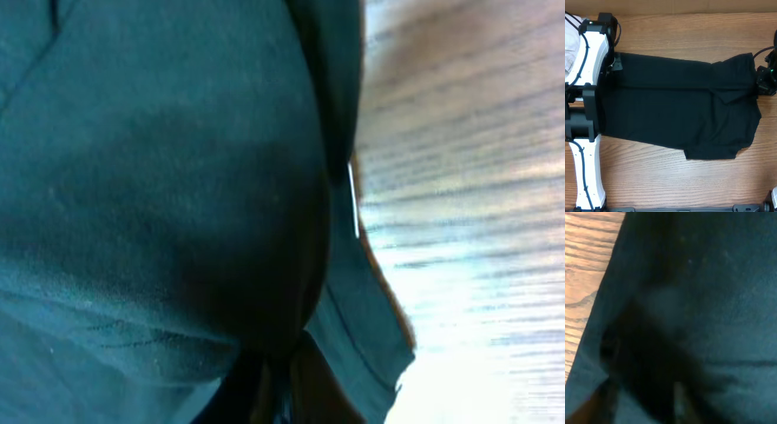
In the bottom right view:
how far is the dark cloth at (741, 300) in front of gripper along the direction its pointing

2.7 cm

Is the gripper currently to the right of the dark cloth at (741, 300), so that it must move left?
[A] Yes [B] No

[B]

